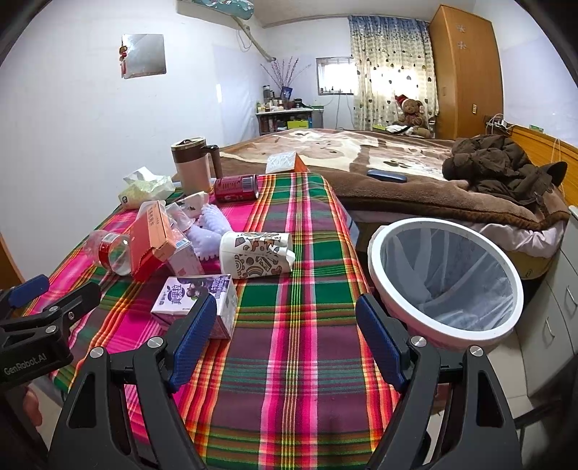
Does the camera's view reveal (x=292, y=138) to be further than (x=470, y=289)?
Yes

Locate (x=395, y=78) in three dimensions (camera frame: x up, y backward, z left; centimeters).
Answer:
(185.0, -180.0, -128.1)

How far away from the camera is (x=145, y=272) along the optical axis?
0.661 feet

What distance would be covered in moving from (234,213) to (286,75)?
280.8 centimetres

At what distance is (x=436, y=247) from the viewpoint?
32.7cm

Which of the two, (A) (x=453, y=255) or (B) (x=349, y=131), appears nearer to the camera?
(A) (x=453, y=255)

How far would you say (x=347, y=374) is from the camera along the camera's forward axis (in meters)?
0.146

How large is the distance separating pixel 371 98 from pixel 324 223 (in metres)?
2.549

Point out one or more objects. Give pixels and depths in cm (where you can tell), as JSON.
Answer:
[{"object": "milk carton", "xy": [195, 297]}, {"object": "brown blanket", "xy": [379, 170], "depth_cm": 76.0}, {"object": "lined white bin", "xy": [448, 278], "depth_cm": 33.0}, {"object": "dark jacket", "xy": [502, 166]}]

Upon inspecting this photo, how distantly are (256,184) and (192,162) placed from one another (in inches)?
6.36

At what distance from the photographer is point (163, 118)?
129.5 centimetres

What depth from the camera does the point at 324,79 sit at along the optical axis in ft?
7.218

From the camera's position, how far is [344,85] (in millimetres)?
2153

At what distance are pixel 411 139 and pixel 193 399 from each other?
1.948m

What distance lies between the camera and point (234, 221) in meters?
0.372

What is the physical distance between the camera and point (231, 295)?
19.9cm

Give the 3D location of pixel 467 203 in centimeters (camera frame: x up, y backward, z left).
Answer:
(11.6, -49.5, -55.2)

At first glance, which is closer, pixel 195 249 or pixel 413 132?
pixel 195 249
